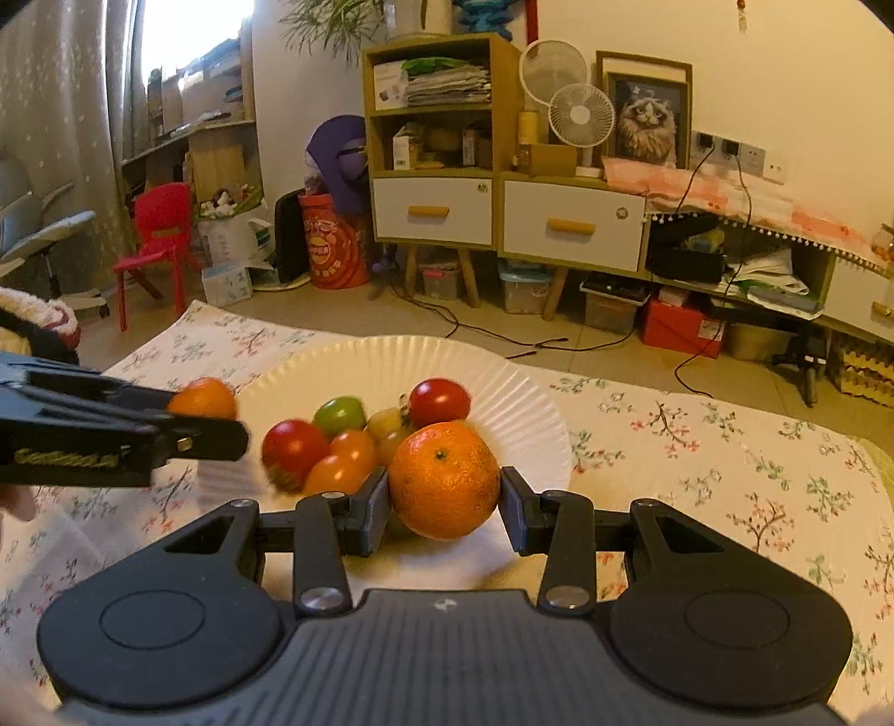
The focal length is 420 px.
If you crop this photo from the top edge downward, is the red tomato located at x=439, y=399 the last of the two to be cut away, compared with the fan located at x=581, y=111?
yes

Which would you need a smaller bag to carry, the fan or the big orange mandarin located at x=442, y=472?
the big orange mandarin

If you nudge a selection box from the big orange mandarin located at x=442, y=472 to the fan on this image using arrow keys, do you press left or right?
right

Moving your eyes downward from the top of the picture, which do you hit first: the fan or the big orange mandarin located at x=442, y=472?
the fan

A tally swapped the sizes of the two items. Which item, the big orange mandarin located at x=442, y=472 or the fan, did it record as the small one?
the fan

Of the two ends of the x-interval covering the fan and the big orange mandarin located at x=442, y=472, which, right or left, is set by the fan?
right

